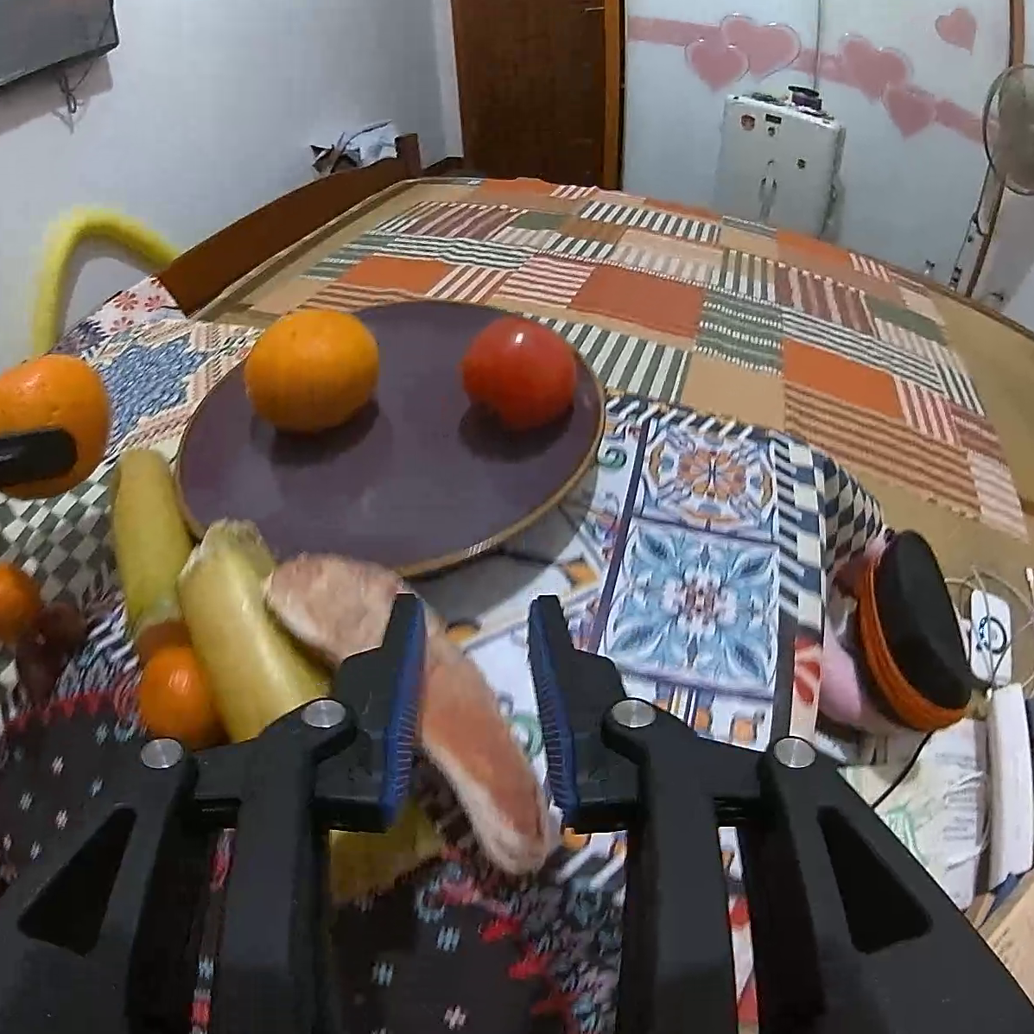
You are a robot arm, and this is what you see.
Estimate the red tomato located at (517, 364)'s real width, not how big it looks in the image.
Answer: around 4.8 centimetres
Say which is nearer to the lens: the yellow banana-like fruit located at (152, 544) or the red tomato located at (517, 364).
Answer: the yellow banana-like fruit
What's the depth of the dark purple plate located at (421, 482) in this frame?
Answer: around 22.1 centimetres
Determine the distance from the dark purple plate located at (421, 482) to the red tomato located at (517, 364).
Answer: around 6.2 centimetres
